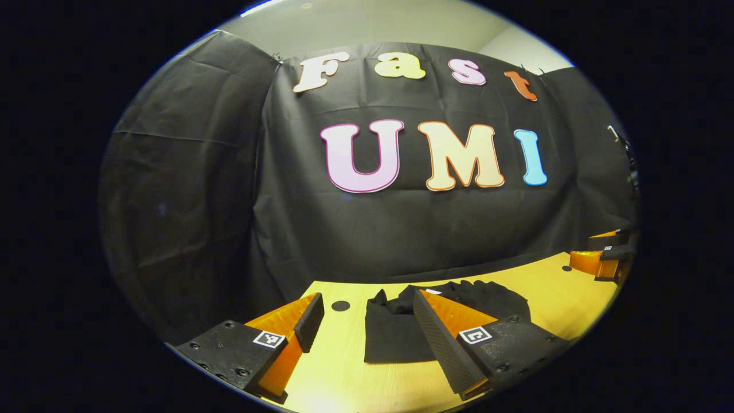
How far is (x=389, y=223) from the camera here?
2.052 ft

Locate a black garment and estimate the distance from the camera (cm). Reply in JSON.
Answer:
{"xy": [395, 330], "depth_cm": 32.5}

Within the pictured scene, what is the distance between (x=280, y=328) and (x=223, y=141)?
67.5 centimetres

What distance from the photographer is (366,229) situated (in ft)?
2.08

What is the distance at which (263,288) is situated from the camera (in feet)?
2.08

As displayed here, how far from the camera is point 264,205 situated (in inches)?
25.45

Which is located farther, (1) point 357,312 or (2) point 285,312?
(1) point 357,312

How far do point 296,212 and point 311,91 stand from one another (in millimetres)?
571

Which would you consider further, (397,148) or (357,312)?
(397,148)

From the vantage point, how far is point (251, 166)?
616 millimetres

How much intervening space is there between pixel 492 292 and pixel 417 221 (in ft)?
1.25

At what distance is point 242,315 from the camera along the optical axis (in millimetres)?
463

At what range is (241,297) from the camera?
1.652 feet

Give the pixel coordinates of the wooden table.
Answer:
(338, 367)

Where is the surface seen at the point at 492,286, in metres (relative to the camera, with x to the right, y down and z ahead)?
(0.391, 0.276, 0.421)

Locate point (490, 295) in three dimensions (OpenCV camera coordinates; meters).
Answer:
(0.362, 0.288, 0.387)

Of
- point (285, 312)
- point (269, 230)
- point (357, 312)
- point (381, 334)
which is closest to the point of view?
point (285, 312)

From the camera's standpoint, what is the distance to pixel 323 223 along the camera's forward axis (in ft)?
2.11

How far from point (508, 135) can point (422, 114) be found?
410mm
